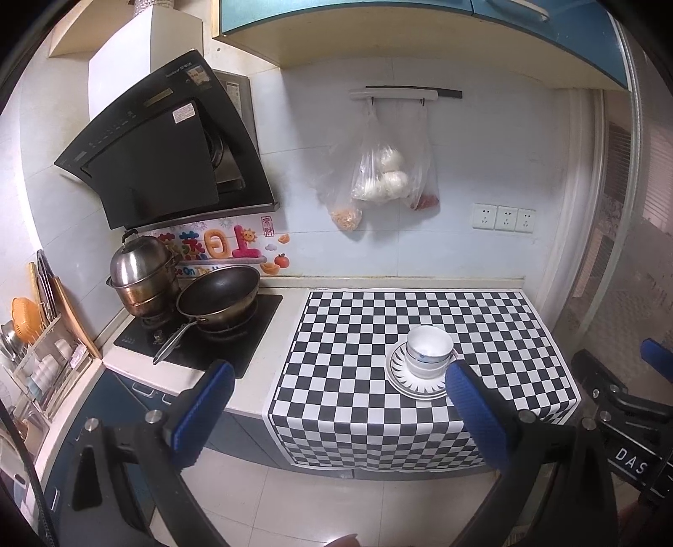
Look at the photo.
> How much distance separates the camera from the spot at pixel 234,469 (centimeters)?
111.5
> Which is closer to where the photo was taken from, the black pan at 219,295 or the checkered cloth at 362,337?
checkered cloth
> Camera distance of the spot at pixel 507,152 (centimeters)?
68.4
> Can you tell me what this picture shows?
A pan and a metal pot sit on a cooktop beside a checkered cloth holding bowls and a plate, with plastic bags hanging on the wall and dark gripper arms with blue pads in the foreground.
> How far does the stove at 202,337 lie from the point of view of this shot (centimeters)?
88.8
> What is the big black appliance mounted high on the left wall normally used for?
It is a range hood, used to draw away smoke, steam and smells while cooking.
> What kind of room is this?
It is a home kitchen with pale tiled walls and blue cabinets.
